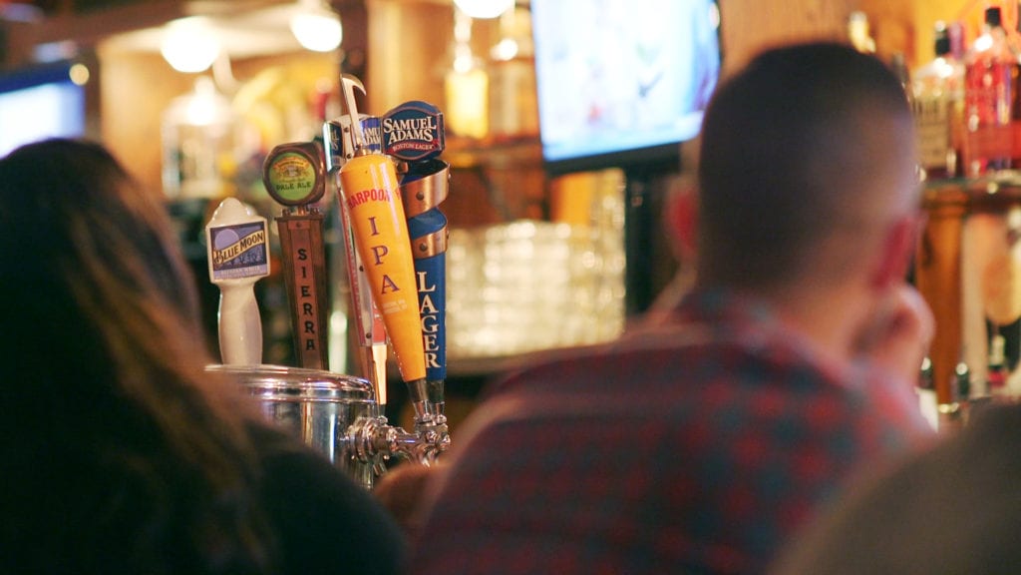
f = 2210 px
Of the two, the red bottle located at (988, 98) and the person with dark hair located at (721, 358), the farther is the red bottle.
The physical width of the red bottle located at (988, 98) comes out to 8 centimeters.
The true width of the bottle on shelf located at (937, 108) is 9 centimeters.
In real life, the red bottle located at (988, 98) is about 29 centimeters long.
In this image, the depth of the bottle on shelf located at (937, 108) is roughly 393 centimeters.
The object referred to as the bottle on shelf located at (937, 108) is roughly 28 centimeters long.
